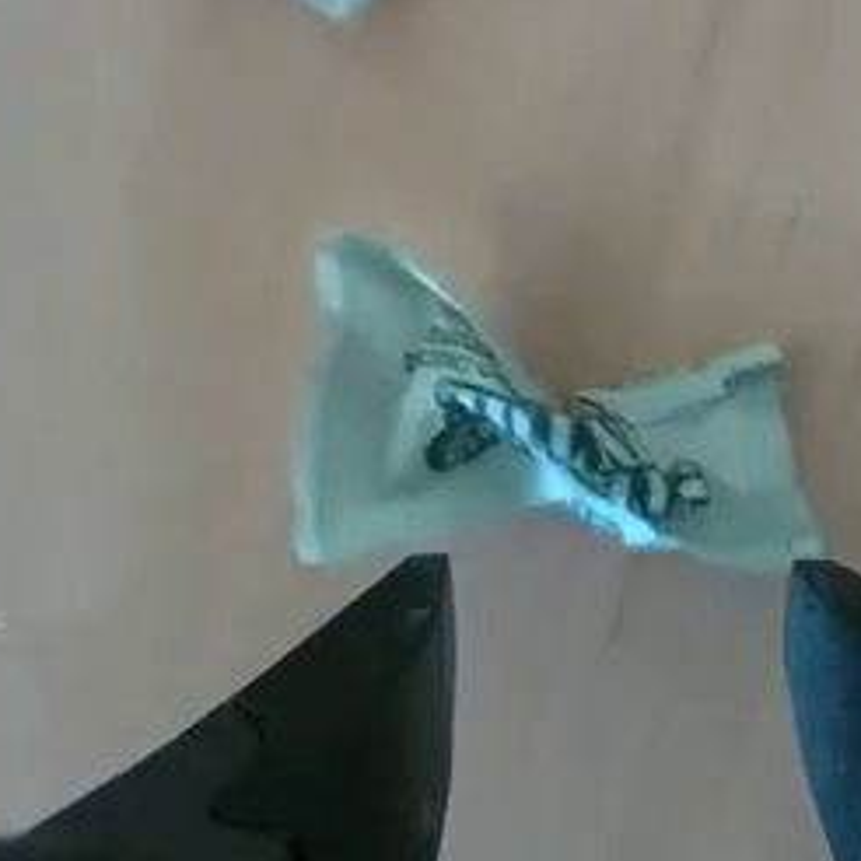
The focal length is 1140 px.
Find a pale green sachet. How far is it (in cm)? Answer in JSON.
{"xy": [446, 446], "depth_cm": 11.3}
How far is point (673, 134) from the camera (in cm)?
11.4
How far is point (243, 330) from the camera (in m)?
0.12
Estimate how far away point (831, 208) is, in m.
0.12
